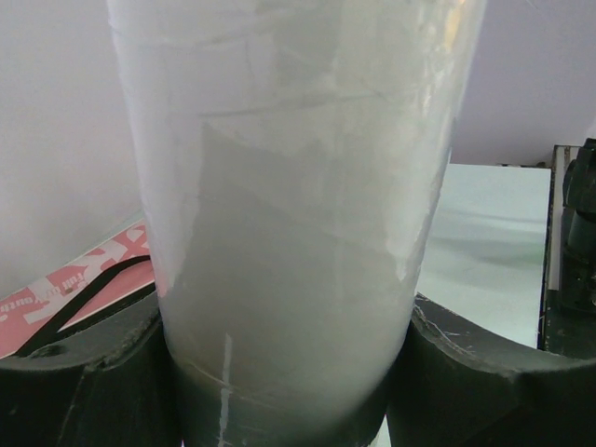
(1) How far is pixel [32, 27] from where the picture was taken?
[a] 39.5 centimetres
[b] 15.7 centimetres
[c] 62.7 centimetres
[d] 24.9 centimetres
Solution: [c] 62.7 centimetres
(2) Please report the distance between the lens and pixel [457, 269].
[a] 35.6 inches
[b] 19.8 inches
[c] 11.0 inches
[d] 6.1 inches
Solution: [b] 19.8 inches
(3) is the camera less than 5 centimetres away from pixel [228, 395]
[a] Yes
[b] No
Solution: [b] No
